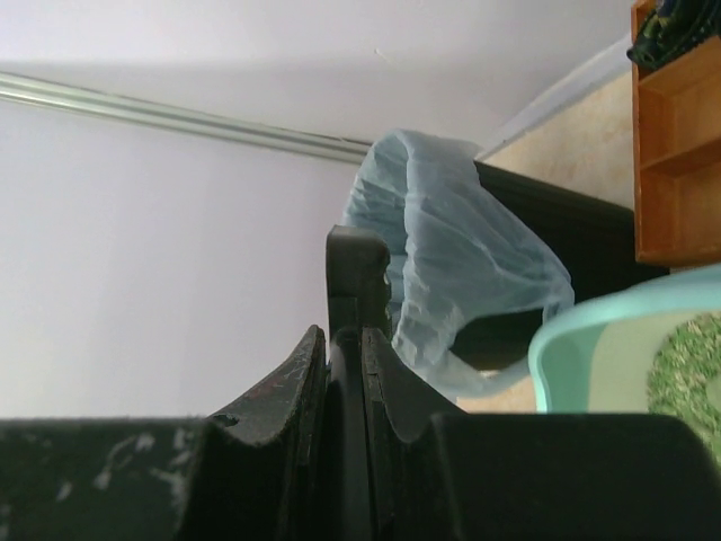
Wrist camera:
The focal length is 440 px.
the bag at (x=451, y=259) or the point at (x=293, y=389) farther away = the bag at (x=451, y=259)
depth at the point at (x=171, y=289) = 71 cm
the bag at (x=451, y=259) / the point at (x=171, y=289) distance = 54 cm
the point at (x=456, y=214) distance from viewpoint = 32 cm
